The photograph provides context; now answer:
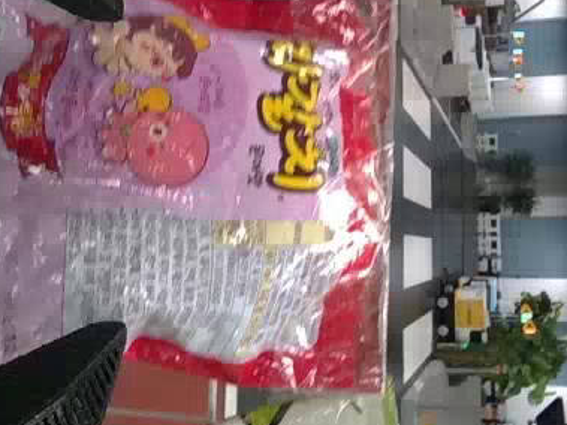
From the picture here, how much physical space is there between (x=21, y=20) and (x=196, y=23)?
5.5 centimetres

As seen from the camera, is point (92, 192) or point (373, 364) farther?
point (373, 364)

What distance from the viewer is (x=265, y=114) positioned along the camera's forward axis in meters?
0.209

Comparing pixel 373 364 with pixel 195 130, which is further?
pixel 373 364

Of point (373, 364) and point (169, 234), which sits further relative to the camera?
point (373, 364)

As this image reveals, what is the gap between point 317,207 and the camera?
221 millimetres

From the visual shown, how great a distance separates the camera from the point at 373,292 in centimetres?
24.7

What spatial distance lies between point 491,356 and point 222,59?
6.982 m

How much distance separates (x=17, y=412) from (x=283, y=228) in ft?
0.366

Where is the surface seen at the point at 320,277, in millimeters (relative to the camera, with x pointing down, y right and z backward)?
(25, 15, -228)

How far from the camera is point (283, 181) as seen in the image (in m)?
0.212

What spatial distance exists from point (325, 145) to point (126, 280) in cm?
8.5

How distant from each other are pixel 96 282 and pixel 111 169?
35 mm

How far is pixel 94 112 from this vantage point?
0.610 ft

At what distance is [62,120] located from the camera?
0.183 metres

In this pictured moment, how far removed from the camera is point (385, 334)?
10.01 inches

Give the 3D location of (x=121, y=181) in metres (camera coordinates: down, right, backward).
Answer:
(-0.010, -0.049, -0.189)

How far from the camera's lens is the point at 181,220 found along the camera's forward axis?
19.8cm

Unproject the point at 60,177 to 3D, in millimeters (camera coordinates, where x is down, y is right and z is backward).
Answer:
(-11, -66, -184)

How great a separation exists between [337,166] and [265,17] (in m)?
0.069

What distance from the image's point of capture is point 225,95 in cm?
20.3
